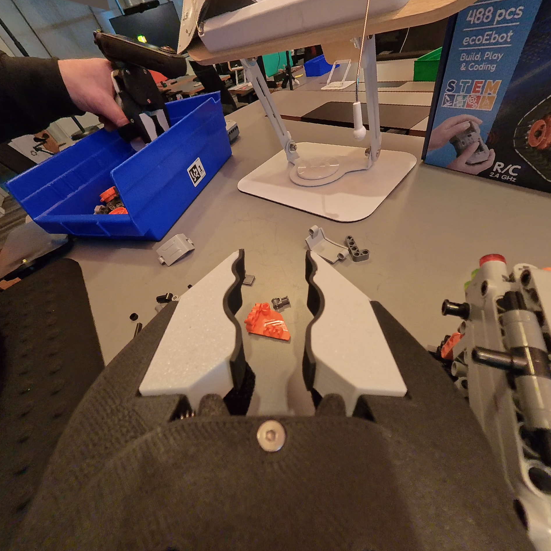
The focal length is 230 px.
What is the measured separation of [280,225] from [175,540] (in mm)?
278

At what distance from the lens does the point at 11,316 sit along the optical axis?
10.12 inches

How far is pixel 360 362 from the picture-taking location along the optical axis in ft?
0.23

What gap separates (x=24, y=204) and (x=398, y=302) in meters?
0.50

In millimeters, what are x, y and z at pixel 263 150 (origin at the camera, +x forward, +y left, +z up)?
(458, 23, 247)

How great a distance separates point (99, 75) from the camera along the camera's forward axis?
14.07 inches

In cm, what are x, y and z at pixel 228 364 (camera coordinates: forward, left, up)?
(6.9, 1.4, -2.6)

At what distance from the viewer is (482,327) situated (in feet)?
0.28

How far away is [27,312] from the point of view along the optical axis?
0.26m

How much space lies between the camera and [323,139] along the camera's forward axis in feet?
1.41

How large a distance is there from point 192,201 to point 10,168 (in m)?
1.94

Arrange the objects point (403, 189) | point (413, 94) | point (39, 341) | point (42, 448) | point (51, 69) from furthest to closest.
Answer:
point (413, 94), point (51, 69), point (403, 189), point (39, 341), point (42, 448)

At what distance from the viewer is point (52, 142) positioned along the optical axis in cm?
204.2

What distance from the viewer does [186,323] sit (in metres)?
0.08

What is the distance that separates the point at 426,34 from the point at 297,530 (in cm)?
294.8

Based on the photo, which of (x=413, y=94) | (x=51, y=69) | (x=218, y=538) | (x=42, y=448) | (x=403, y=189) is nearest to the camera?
(x=218, y=538)

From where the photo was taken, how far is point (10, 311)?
0.868ft

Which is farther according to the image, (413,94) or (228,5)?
(413,94)

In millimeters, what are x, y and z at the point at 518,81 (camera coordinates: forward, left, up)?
(200, -207, 166)

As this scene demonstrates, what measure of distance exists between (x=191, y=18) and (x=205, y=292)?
37.2cm

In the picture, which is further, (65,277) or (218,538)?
(65,277)

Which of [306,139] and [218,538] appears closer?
[218,538]
